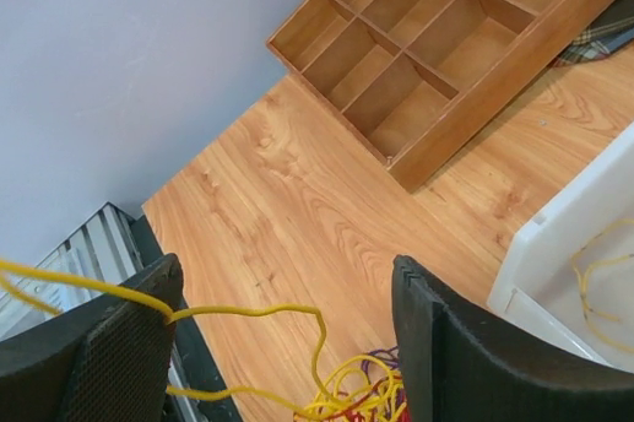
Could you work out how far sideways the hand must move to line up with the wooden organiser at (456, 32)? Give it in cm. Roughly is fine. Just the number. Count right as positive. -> 14
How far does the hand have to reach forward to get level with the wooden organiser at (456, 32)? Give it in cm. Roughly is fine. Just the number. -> 36
